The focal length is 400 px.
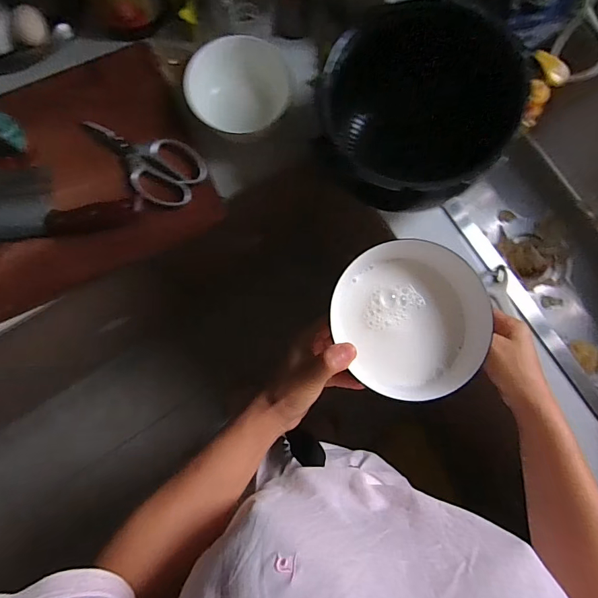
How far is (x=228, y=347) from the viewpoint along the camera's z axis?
1.338 m

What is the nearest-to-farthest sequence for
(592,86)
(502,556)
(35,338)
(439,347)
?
(502,556) → (439,347) → (592,86) → (35,338)

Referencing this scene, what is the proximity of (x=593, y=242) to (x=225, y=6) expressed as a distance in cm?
82.8

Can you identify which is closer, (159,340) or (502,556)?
(502,556)

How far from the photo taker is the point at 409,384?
35.3 cm

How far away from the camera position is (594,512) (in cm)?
34.6

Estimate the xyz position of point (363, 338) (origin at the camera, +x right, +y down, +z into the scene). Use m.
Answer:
(0.058, 0.035, 0.357)

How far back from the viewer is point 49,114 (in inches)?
21.96

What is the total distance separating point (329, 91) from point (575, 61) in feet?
1.523

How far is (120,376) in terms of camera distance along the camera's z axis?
1.268 metres

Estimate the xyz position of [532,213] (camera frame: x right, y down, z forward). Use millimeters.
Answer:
(484, -178, 828)

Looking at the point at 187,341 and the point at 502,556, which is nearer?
the point at 502,556

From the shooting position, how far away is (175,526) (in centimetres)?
31.6

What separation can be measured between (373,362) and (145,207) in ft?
1.230

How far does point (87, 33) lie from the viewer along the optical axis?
616mm

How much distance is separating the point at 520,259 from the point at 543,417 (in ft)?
1.810

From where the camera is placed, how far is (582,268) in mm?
873

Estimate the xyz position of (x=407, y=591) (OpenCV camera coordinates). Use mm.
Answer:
(62, 168, 229)

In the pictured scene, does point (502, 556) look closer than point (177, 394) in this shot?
Yes

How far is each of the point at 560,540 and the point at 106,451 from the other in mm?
1259

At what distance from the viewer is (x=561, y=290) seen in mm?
804

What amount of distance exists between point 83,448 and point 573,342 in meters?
1.344

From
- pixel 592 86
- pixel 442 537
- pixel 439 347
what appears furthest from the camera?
pixel 592 86
